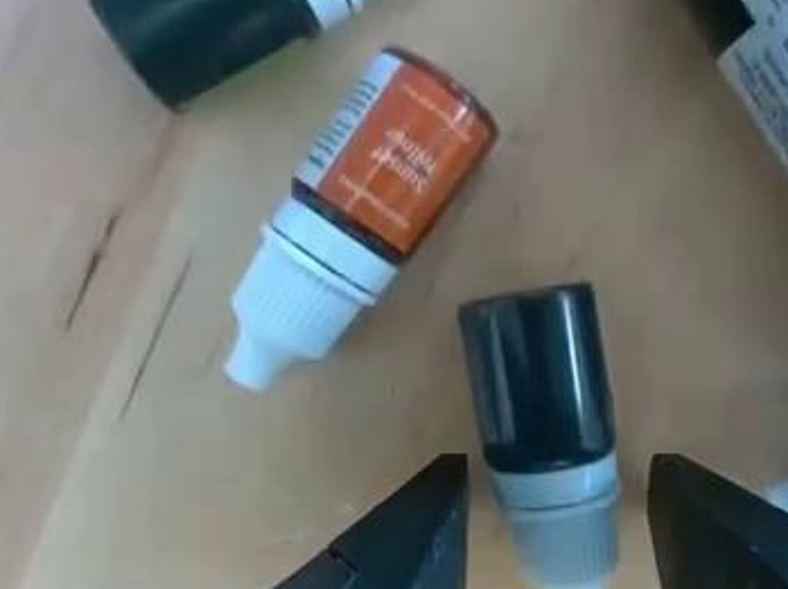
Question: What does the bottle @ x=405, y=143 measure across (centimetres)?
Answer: 1.6 centimetres

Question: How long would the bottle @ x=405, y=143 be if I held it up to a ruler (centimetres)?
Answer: 4.8 centimetres

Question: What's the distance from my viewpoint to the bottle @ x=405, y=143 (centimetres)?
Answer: 9.1 centimetres

